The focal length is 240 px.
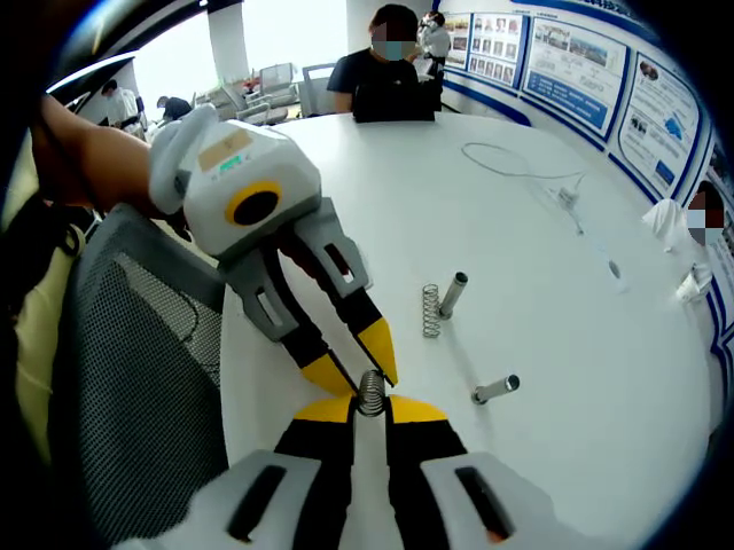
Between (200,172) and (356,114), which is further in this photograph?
(356,114)

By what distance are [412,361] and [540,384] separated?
0.136 metres

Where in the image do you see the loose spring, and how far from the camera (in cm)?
[430,311], 22.5 cm

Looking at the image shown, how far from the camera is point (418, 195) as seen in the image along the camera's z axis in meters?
0.336

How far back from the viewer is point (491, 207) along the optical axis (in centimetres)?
32.7

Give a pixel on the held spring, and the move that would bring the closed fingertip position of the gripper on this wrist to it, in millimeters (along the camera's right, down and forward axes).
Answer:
(371, 391), offset (-4, 0, 2)

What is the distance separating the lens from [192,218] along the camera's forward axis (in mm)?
81

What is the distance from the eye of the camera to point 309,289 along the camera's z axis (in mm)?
242

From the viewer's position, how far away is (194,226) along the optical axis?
8.6 cm

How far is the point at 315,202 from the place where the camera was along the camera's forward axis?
13.5cm

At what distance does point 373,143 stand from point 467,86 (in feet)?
11.435

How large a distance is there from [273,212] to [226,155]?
0.134 ft

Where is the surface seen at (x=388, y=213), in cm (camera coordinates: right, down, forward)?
(2.3, -9.2, 31.0)

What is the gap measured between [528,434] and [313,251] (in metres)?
0.237

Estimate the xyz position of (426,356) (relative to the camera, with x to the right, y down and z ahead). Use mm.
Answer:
(49, 65, 202)

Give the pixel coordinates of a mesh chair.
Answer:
(125, 345)

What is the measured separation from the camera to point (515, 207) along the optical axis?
1.088 feet

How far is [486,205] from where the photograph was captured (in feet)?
1.080

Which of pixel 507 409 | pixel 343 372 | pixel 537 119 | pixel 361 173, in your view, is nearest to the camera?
pixel 343 372

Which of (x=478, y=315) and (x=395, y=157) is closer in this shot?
(x=478, y=315)
